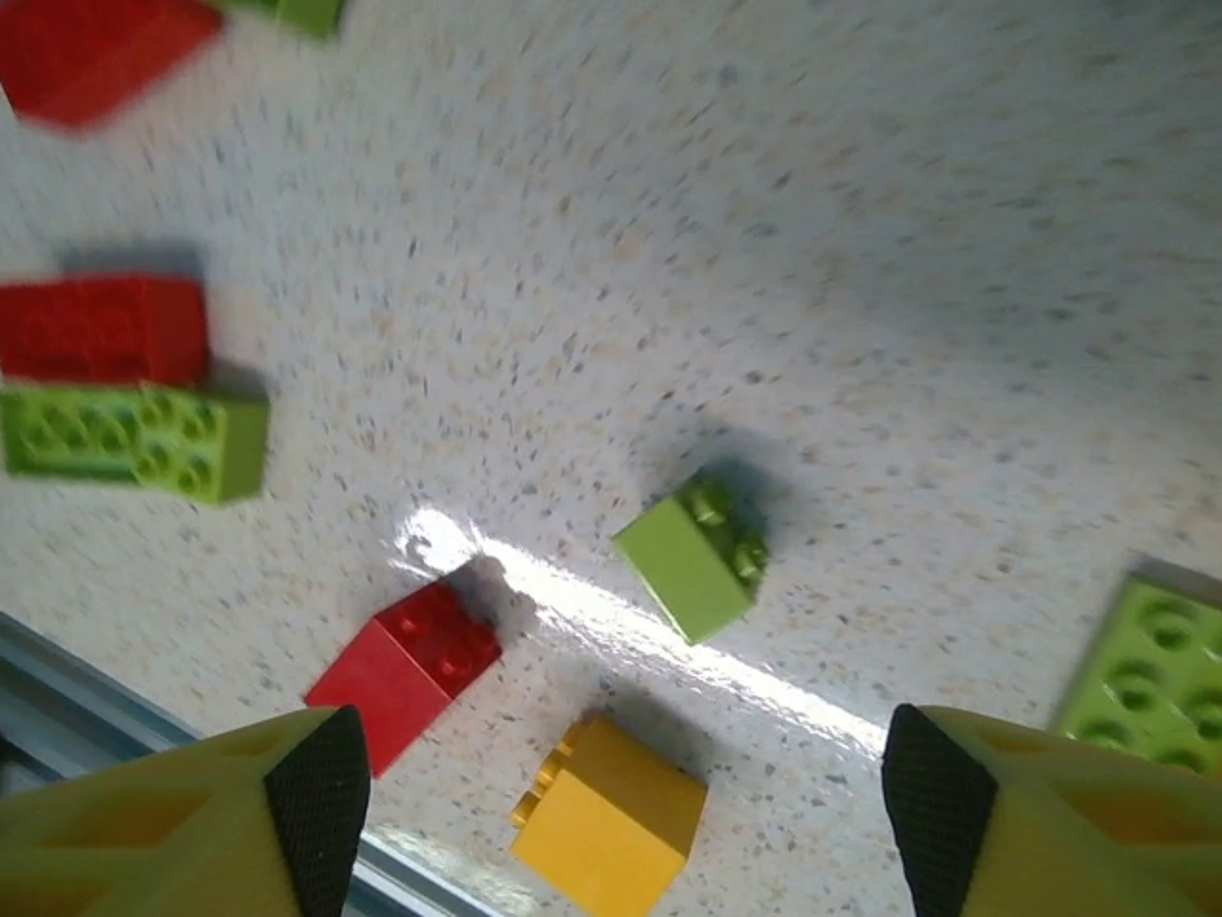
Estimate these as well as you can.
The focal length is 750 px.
Judging by eye, the red cube @ column 422, row 650 is 8 inches from the camera.
The estimated width of the light green lego @ column 701, row 564 is 1 inch.
The distance between the lens and the green brick @ column 201, row 440 is 9 inches.
